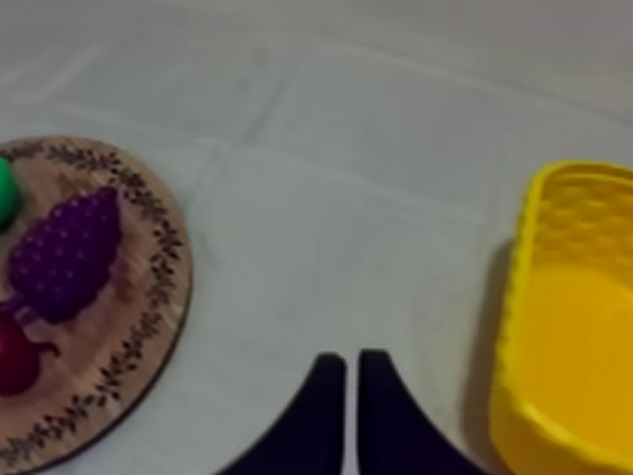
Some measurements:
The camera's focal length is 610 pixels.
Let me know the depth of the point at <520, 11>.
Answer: About 54.3 cm
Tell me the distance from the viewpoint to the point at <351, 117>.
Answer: About 55.1 cm
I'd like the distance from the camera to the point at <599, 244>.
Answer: About 42.9 cm
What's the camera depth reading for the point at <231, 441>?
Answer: About 36.1 cm
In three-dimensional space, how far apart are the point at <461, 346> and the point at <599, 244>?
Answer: About 13.8 cm
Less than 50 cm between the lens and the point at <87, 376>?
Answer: Yes
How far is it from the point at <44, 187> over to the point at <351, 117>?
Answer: About 28.3 cm
